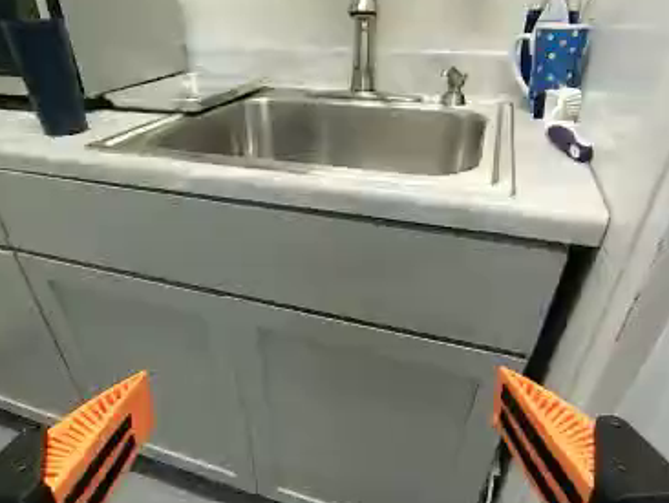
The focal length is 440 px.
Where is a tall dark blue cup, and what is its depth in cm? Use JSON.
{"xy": [44, 75], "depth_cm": 67.1}
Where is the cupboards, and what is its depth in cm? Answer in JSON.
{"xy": [267, 377], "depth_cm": 76.5}
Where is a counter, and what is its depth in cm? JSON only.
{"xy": [552, 207], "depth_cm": 46.6}
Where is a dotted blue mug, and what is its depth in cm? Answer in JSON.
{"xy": [560, 59], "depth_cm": 74.3}
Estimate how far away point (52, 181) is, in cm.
68.0
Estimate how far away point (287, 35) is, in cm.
104.5
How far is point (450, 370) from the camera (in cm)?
62.0
